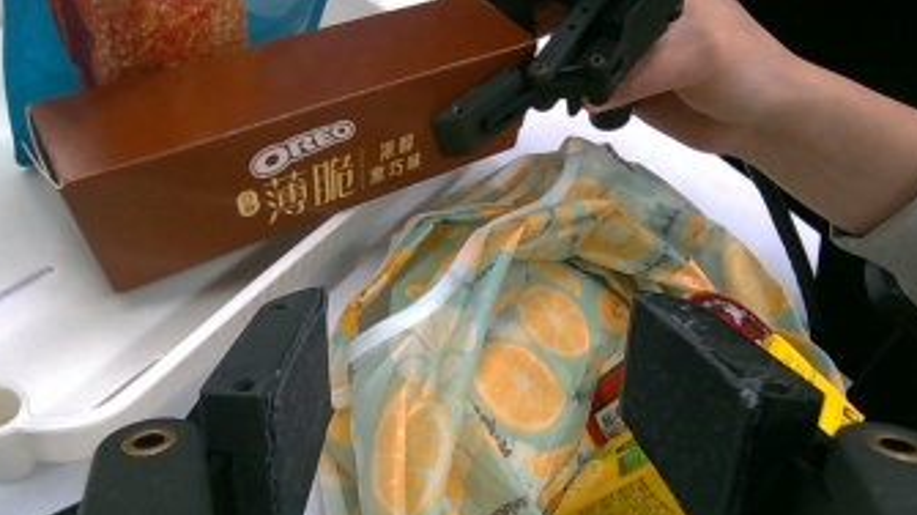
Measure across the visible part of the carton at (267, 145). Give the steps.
Actual size ≈ 15.4 cm
Edge pixels: (66, 201), (467, 91)
Size in pixels = √((467 - 66)² + (201 - 91)²) = 416 px
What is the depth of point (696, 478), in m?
0.083
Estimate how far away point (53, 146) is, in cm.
19.1
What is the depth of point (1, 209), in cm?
22.9
